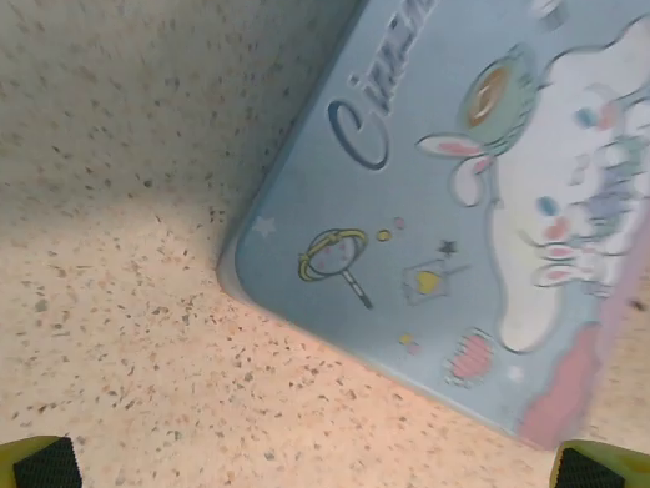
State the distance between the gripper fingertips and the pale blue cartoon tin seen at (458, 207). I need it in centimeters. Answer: 9.3 centimeters.
